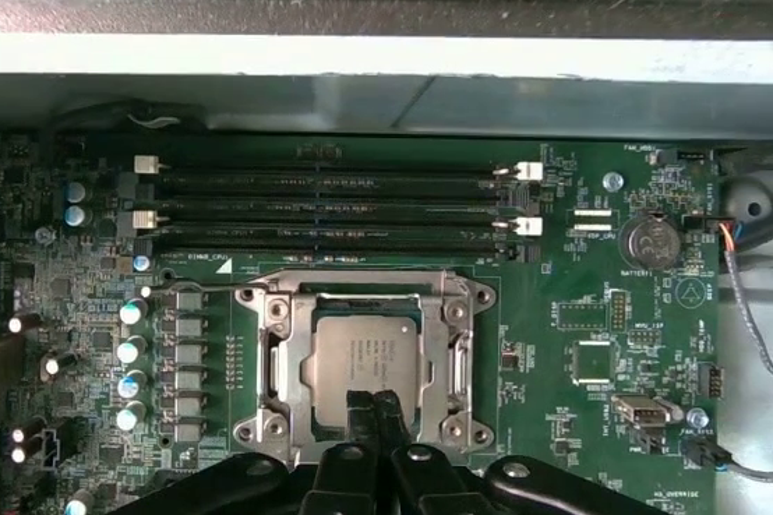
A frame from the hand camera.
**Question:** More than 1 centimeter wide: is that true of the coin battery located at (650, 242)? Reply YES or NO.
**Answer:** YES

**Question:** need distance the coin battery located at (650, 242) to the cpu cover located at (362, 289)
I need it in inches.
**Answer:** 4.5 inches

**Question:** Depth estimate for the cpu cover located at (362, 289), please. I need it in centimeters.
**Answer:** 21.8 centimeters

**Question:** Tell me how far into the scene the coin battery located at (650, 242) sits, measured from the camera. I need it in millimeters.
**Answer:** 216 millimeters

